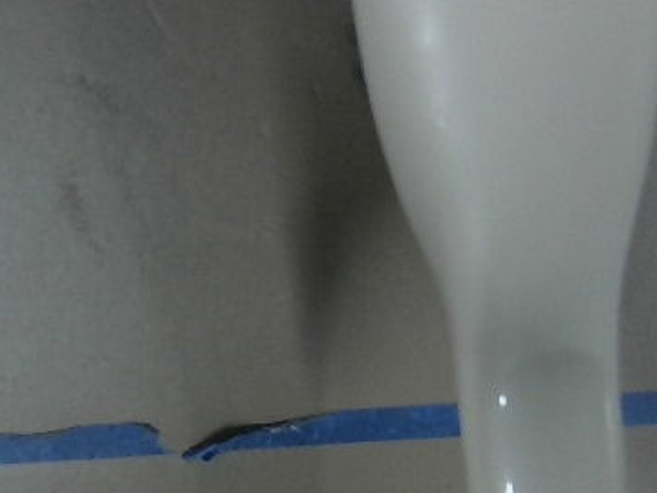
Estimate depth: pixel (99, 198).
I'd estimate 6 in.

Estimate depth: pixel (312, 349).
I'd estimate 7 in.

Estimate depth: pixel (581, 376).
I'd estimate 5 in.

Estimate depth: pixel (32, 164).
I'd estimate 6 in.

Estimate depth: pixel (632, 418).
I'd estimate 8 in.

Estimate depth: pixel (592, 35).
I'd estimate 5 in.

